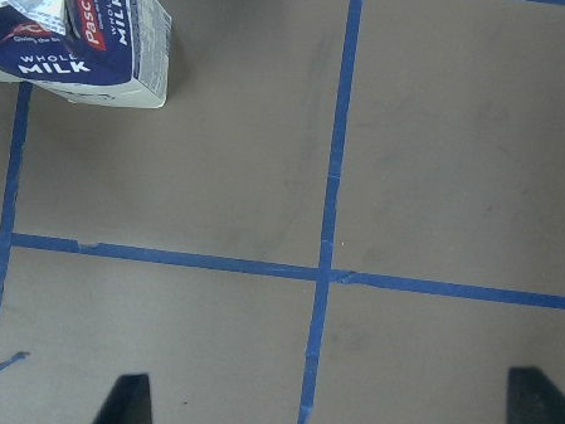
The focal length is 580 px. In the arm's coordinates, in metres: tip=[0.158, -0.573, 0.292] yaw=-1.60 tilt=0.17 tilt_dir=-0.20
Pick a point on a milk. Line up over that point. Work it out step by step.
Milk: at (67, 10)
Spot straight below the gripper: (289, 273)
Error right in the image: about -0.104 m
Error up in the image: about 0.140 m
Image right, in the arm's axes = (cos(yaw), sin(yaw)) = (cos(-1.60), sin(-1.60)) = (-0.029, -1.000)
Image up, in the arm's axes = (-sin(yaw), cos(yaw)) = (1.000, -0.029)
Move = error right * image right + error up * image up = -0.104 * (-0.029, -1.000) + 0.140 * (1.000, -0.029) = (0.143, 0.100) m
Target = tip + move = (0.158, -0.573) + (0.143, 0.100) = (0.301, -0.473) m
Length of the move = sqrt(0.143^2 + 0.100^2) = 0.174 m
Lined up before moving (within 0.02 m)? 0.174 >= 0.02, so no
